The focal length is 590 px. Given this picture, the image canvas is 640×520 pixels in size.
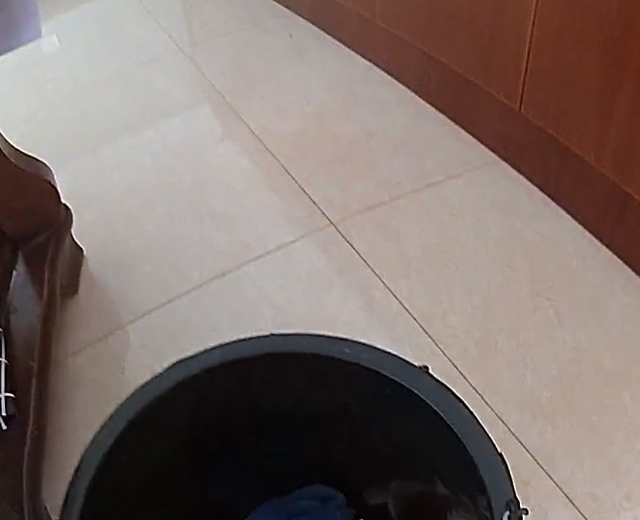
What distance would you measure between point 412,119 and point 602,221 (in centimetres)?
38.1

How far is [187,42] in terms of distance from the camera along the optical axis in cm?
132.8

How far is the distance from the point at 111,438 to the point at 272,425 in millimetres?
114

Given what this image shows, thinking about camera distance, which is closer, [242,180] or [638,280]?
[638,280]

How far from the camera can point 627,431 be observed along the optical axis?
1.683 ft

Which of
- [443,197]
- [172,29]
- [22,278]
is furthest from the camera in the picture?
[172,29]

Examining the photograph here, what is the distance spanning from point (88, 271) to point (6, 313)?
0.18 meters

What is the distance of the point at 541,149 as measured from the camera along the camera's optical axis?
29.34 inches

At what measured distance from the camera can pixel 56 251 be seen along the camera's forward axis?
691mm

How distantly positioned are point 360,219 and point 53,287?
39.7 cm

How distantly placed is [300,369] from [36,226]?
1.697ft

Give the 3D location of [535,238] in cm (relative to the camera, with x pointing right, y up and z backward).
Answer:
(27.1, 3.3, -72.1)

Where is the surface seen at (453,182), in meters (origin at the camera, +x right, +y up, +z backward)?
(0.182, 0.113, -0.818)

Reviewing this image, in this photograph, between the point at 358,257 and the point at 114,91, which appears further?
the point at 114,91

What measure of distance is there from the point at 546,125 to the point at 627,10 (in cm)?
21.4

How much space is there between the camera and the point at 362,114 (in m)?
0.97

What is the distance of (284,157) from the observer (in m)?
0.91

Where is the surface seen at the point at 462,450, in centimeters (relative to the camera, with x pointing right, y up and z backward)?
(7.3, -9.8, -28.6)

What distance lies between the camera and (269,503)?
43.7 centimetres

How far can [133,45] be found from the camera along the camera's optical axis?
138.6cm

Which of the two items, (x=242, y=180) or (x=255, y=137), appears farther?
(x=255, y=137)

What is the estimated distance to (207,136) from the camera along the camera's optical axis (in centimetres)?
98.5

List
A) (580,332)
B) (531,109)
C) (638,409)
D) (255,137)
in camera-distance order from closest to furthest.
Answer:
(638,409), (580,332), (531,109), (255,137)
